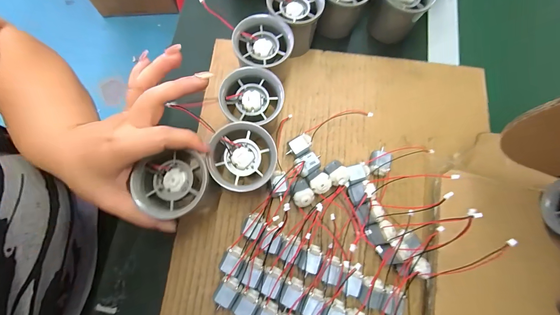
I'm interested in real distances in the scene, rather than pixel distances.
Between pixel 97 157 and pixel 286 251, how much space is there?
0.17 m

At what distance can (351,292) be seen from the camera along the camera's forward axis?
0.22 meters

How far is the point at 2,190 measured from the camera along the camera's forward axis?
17.5cm

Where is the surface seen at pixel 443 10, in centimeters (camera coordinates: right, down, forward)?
(22.0, -19.8, 33.7)

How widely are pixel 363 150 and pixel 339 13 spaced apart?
15.4cm

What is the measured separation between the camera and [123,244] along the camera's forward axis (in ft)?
0.78

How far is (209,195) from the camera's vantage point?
239mm

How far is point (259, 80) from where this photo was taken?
231mm

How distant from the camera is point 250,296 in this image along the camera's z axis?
21.2 centimetres

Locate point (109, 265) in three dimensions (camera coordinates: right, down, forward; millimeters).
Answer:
(-156, 99, 230)

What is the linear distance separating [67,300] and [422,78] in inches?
17.67

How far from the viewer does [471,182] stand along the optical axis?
0.821 feet

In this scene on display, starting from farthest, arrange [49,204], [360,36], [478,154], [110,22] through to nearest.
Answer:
[110,22] → [360,36] → [478,154] → [49,204]

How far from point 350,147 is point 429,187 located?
0.08m

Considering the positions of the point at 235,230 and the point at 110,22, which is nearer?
the point at 235,230

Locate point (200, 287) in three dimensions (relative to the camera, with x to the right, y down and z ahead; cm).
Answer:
(-7.2, 11.7, 22.7)

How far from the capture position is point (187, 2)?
1.026ft

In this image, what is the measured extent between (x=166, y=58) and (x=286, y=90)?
0.432ft

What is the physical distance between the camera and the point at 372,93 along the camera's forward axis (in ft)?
0.92

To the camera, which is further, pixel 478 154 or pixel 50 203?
pixel 478 154

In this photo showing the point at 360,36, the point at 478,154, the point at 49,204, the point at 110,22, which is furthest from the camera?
the point at 110,22

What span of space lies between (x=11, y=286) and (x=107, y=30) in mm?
1450

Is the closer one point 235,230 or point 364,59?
point 235,230
